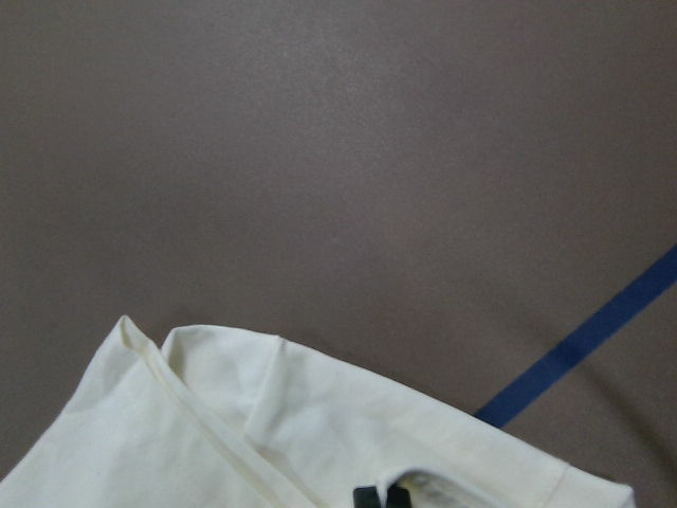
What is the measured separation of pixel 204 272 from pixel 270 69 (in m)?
0.094

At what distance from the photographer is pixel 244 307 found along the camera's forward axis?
20.0 cm

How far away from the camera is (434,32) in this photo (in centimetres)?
21.0

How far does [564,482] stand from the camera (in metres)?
0.171

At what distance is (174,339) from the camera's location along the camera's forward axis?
197 mm

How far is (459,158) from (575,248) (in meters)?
0.057

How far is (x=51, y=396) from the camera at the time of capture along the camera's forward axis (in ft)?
0.672

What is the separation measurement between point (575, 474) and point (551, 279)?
0.069 m

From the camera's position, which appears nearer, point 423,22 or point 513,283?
point 513,283

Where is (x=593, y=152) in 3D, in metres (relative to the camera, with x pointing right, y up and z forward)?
(0.100, 0.039, 0.193)

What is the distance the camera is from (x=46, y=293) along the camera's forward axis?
0.213m

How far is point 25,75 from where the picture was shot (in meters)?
0.233

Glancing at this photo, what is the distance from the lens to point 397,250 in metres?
0.197

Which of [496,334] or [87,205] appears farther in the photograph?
[87,205]

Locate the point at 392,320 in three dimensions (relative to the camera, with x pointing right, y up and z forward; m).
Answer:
(0.021, -0.027, 0.192)

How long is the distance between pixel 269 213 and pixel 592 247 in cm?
12.9

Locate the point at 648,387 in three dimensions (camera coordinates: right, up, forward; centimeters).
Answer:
(11.2, -4.9, 17.7)

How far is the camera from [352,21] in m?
0.215

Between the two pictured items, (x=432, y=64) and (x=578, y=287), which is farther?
(x=432, y=64)

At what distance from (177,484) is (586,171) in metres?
0.200

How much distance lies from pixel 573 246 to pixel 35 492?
23.5 cm
